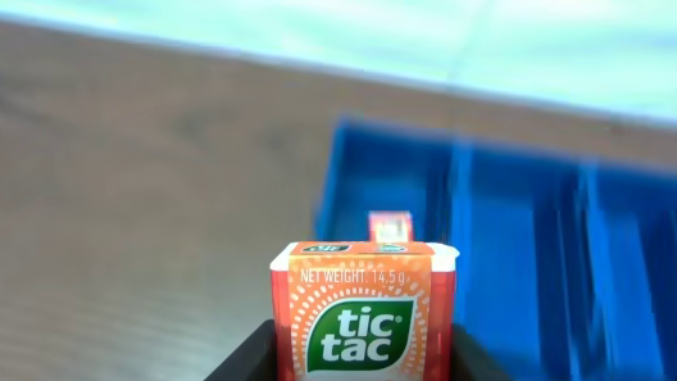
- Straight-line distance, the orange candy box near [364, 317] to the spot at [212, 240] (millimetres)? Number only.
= 307
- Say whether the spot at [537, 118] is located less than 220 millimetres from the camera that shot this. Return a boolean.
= False
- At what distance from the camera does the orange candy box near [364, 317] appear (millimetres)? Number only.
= 75
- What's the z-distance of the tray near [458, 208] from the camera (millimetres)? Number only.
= 290
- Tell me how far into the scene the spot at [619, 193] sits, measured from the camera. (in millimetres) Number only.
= 327
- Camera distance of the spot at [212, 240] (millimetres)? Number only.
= 360
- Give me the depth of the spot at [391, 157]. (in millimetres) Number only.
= 339
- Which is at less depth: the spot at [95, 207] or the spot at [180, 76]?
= spot at [95, 207]
